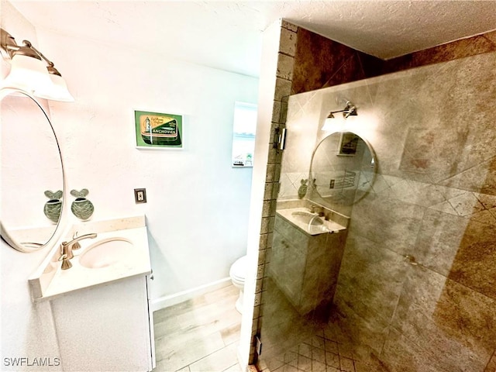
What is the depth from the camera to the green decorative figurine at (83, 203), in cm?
133.1
